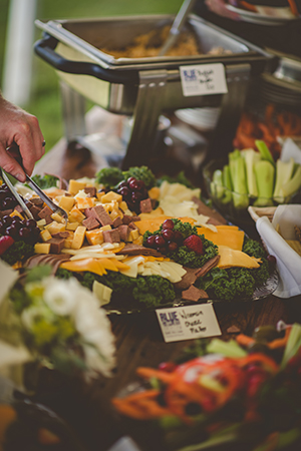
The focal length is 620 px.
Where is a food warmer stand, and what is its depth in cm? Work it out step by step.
Location: (145, 76)
Endpoints: (35, 50), (270, 70)
Size in pixels = √((270 − 35)² + (70 − 50)²) = 236 px
Physical size ≈ 45.9 cm
Depth = focal length × physical size ÷ size in pixels = 620 × 45.9 ÷ 236 = 120.6 cm
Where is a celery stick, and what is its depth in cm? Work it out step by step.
Location: (240, 183)
Endpoints: (238, 156), (241, 207)
Size in pixels = √((241 − 238)² + (207 − 156)²) = 51 px
Physical size ≈ 9.6 cm
Depth = focal length × physical size ÷ size in pixels = 620 × 9.6 ÷ 51 = 116.7 cm
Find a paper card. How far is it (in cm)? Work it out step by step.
Location: (188, 322)
Endpoints: (159, 323), (217, 321)
Size in pixels = √((217 − 159)² + (323 − 321)²) = 58 px
Physical size ≈ 7.7 cm
Depth = focal length × physical size ÷ size in pixels = 620 × 7.7 ÷ 58 = 82.3 cm
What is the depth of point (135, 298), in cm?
84.8
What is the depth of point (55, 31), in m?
1.23
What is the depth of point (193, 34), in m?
1.43
